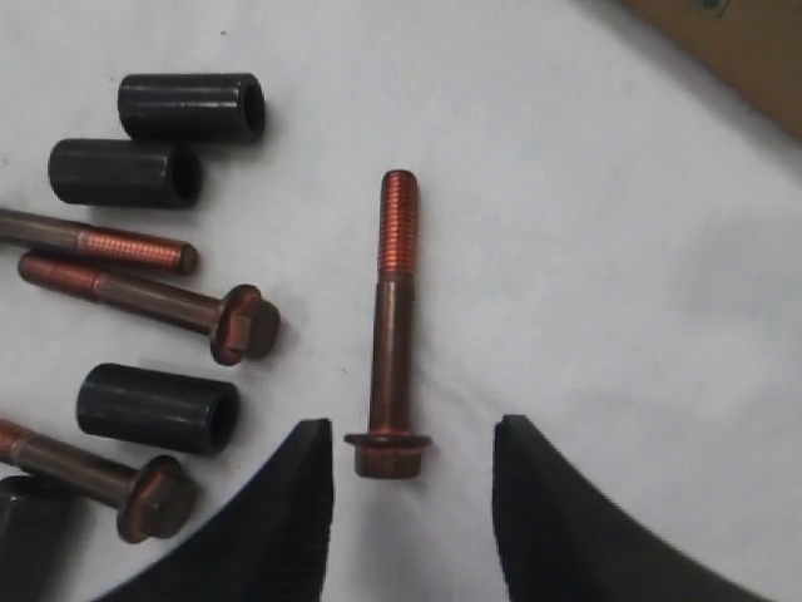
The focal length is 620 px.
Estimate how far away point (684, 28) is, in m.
0.139
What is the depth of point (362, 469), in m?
0.138
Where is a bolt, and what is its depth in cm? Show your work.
Position in the image: (389, 450)
Opposite edges: (387, 173), (387, 478)
Apparent size = 478 - 173 = 305 px
True size ≈ 7.0 cm
Distance from the camera = focal length * true size / apparent size = 620 * 7.0 / 305 = 14.2 cm
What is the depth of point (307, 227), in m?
0.160
